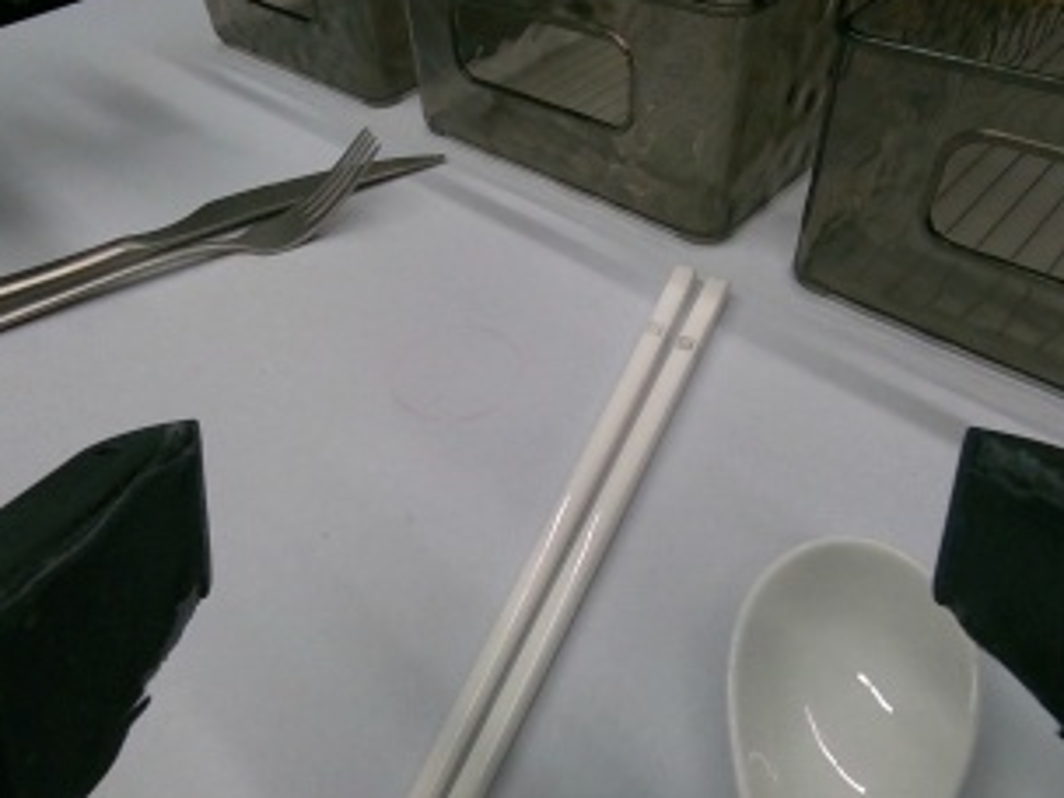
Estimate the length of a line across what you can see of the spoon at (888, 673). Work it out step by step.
Actual size ≈ 4.4 cm
Edges: (729, 673), (978, 673)
Size in the image = 978 - 729 = 249 px
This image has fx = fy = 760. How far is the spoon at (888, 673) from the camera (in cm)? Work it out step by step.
Distance = focal length × actual size / size in the image = 760 × 4.4 / 249 = 13.4 cm
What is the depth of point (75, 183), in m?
0.335
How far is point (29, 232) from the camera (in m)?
0.309
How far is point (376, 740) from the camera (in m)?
0.154
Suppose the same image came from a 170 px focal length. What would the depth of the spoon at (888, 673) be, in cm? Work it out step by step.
Distance = focal length × actual size / size in the image = 170 × 4.4 / 249 = 3.0 cm
